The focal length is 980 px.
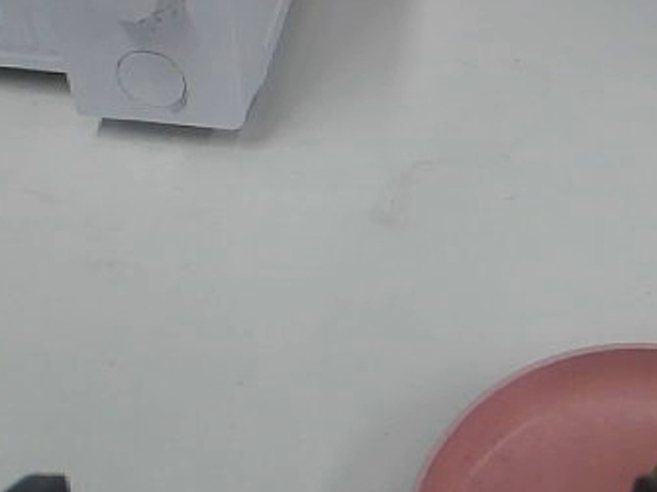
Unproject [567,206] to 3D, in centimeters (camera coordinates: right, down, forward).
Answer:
(12.4, -2.0, 50.6)

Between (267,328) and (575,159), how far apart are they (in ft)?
0.656

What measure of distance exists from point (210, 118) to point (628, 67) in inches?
9.99

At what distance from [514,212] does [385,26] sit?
0.597 ft

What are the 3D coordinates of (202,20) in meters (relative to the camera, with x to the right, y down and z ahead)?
(-0.061, -0.110, 0.485)

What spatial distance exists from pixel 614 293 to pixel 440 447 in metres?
0.145

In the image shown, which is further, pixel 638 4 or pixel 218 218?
pixel 638 4

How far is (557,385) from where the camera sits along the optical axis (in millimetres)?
394

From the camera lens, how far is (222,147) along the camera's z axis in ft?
1.792

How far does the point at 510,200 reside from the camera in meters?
0.510

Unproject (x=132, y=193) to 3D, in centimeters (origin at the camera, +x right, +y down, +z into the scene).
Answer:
(-10.3, -2.8, 52.1)

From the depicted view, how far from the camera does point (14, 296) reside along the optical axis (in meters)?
0.469

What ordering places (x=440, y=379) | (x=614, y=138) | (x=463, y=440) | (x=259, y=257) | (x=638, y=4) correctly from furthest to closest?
(x=638, y=4) > (x=614, y=138) > (x=259, y=257) > (x=440, y=379) > (x=463, y=440)

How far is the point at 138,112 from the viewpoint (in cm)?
53.4

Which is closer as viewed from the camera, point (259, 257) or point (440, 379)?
point (440, 379)

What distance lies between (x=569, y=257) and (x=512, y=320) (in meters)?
0.052

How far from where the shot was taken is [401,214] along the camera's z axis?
0.504 meters

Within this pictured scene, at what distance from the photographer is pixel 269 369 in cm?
43.5

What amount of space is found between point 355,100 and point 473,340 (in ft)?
0.616

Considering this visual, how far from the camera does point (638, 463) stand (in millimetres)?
384

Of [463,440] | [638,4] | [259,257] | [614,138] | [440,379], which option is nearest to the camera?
[463,440]

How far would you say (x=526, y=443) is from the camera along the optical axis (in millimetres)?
388
